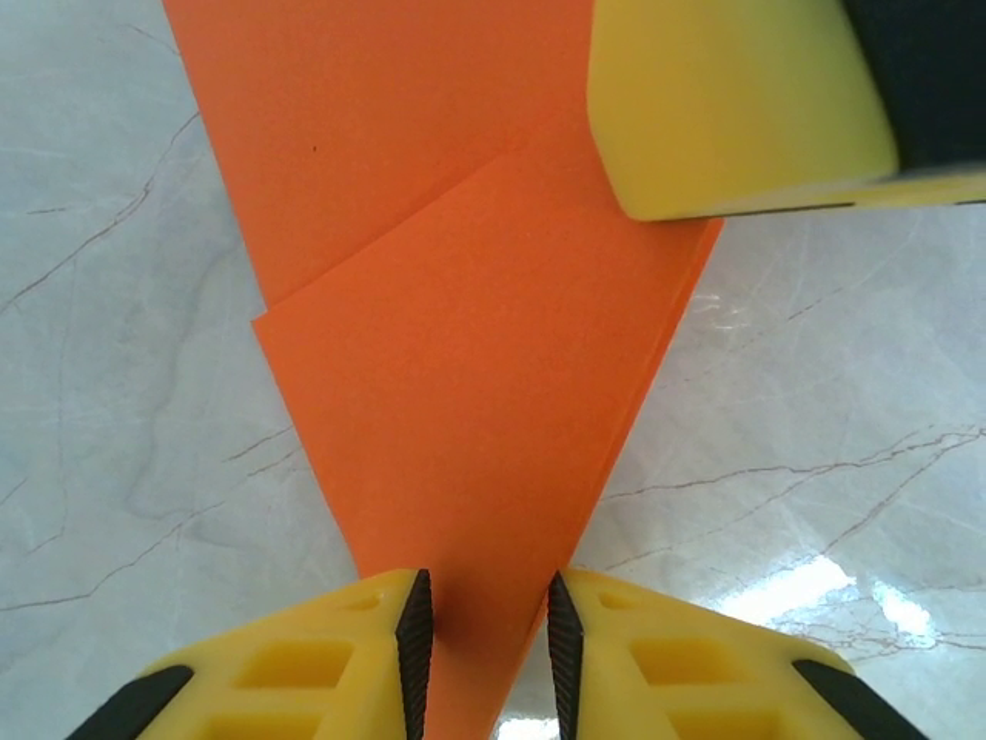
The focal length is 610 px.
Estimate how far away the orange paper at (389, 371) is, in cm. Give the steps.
Actual span ~ 6.5 cm
Edge pixels: (267, 315), (607, 472)
Span in pixels = sqrt((607 - 267)**2 + (472 - 315)**2) = 374 px
Distance from the camera = focal length * actual span / span in pixels = 610 * 6.5 / 374 = 10.6 cm
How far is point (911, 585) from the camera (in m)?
0.106
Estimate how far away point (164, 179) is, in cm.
11.0
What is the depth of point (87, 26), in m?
0.111
